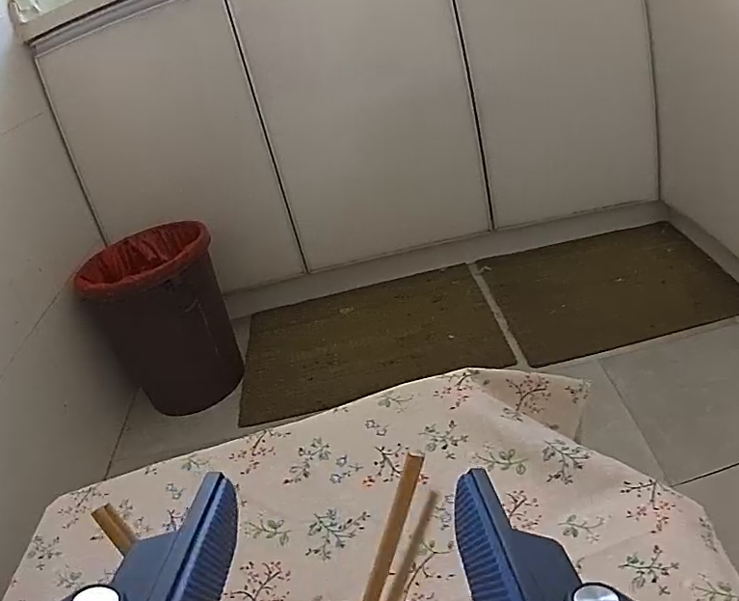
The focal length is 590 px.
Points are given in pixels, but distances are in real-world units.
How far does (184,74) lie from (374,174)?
1.374 ft

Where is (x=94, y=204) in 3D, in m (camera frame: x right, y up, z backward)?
(-0.567, 0.206, -1.134)

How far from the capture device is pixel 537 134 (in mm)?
1143

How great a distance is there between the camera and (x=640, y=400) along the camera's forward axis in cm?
85.0

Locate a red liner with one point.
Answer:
(145, 259)

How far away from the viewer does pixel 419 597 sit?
1.268 feet

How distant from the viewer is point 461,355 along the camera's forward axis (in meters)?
1.05

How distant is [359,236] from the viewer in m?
1.23

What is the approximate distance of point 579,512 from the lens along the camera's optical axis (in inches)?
16.47

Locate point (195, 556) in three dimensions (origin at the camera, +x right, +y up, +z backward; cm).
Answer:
(-2.9, -4.3, -9.0)

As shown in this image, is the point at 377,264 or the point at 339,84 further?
the point at 377,264

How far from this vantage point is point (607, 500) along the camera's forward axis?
42.1 centimetres

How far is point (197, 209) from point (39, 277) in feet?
1.20

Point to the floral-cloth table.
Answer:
[551, 478]

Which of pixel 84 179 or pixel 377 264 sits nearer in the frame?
pixel 84 179

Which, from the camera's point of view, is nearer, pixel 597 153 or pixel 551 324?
pixel 551 324

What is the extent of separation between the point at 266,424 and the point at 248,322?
1.140 ft

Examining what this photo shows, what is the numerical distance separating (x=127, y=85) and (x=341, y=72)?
40.9 cm

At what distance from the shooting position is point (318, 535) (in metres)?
0.45
